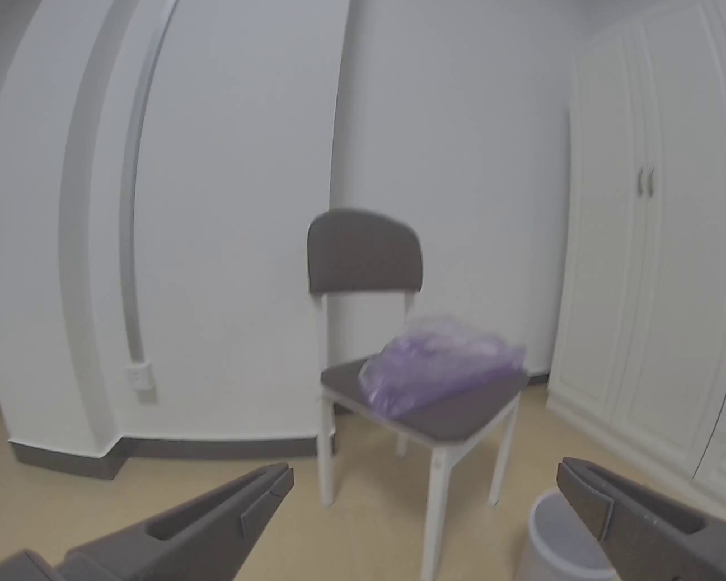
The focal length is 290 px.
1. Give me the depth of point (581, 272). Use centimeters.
I'd estimate 103.7 cm.
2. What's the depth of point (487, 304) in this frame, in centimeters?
I'd say 130.4 cm.
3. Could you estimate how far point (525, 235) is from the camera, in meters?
Point (525, 235) sits about 1.297 m away.
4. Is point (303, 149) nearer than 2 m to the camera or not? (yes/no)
Yes
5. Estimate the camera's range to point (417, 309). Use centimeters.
Depth: 124.8 cm.
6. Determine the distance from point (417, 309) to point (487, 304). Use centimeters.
Close to 36.1 cm.
